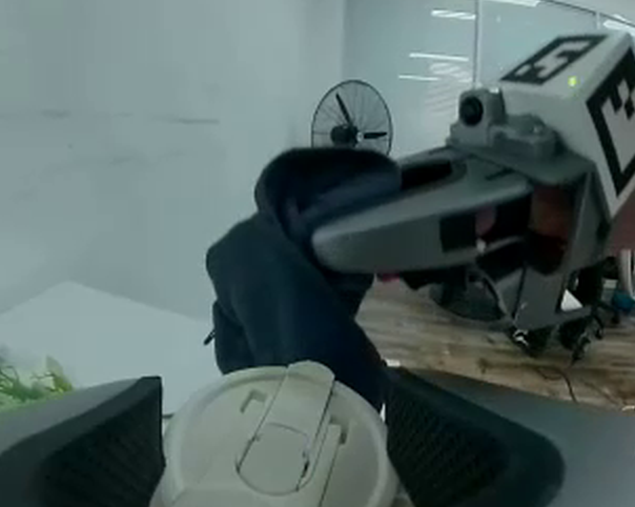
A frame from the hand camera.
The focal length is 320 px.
| deeper object, the surface at (x=459, y=55) vs the surface at (x=251, y=17) | surface at (x=459, y=55) |
| nearest pick (the surface at (x=95, y=116), the surface at (x=478, y=362)) | surface at (x=95, y=116) |
| how much farther the surface at (x=118, y=108) is than the surface at (x=17, y=308) (centimeters) | 20.5 |
| the surface at (x=398, y=7) depth (from camera) (centimeters) | 208.9 |
| distance between the surface at (x=95, y=116) and the surface at (x=251, y=17) (centimeters) | 101.5 |
